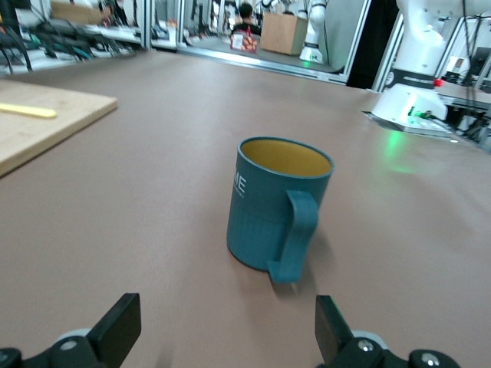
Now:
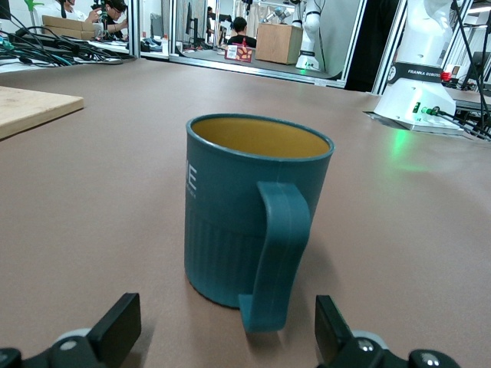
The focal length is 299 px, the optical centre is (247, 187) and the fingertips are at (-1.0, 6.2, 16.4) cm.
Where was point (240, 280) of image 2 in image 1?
[270, 251]
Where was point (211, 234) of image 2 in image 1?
[253, 221]
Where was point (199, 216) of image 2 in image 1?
[245, 210]
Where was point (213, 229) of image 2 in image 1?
[255, 218]
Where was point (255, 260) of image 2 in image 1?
[280, 239]
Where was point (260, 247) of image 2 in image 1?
[286, 231]
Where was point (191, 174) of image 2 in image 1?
[241, 182]
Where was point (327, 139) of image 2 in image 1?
[331, 157]
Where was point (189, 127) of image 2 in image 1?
[239, 148]
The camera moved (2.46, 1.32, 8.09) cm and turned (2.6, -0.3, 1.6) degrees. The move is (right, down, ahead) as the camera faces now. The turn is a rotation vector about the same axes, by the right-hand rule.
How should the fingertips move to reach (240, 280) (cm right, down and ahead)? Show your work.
In image 1: (270, 251)
Lens distortion: small
Corrected for the turn = (270, 251) rotated by (-2.6, 0.3, -1.6) degrees = (274, 265)
Parallax in x = 274 - 240 = 34 px
Pixels from centre = 274 - 247 = 27 px
Depth = (focal length · move right - pixels from centre · move ahead) / parallax = (299 · 2.46 - 27 · 8.09) / 34 = (735.54 - 218.43) / 34 = 517.11 / 34 = 15.2 cm
Right of the camera = (x - centre x) · depth / focal length = (240 - 247) · 15.2 / 299 = -0.4 cm
Down from the camera = (y - centre y) · depth / focal length = (280 - 187) · 15.2 / 299 = 4.7 cm
Offset = (right, down, depth) - fingertips = (-0.4, 4.7, 15.2) - (-1.0, 6.2, 16.4) = (0.6, -1.5, -1.2) cm
Between the fingers? maybe
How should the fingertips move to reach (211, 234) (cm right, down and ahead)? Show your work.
In image 1: (253, 221)
Lens distortion: small
Corrected for the turn = (253, 221) rotated by (-2.6, 0.3, -1.6) degrees = (256, 235)
Parallax in x = 256 - 211 = 45 px
Pixels from centre = 256 - 247 = 9 px
Depth = (focal length · move right - pixels from centre · move ahead) / parallax = (299 · 2.46 - 9 · 8.09) / 45 = (735.54 - 72.81) / 45 = 662.73 / 45 = 14.7 cm
Right of the camera = (x - centre x) · depth / focal length = (211 - 247) · 14.7 / 299 = -1.8 cm
Down from the camera = (y - centre y) · depth / focal length = (234 - 187) · 14.7 / 299 = 2.3 cm
Offset = (right, down, depth) - fingertips = (-1.8, 2.3, 14.7) - (-1.0, 6.2, 16.4) = (-0.8, -3.9, -1.7) cm
Between the fingers? no
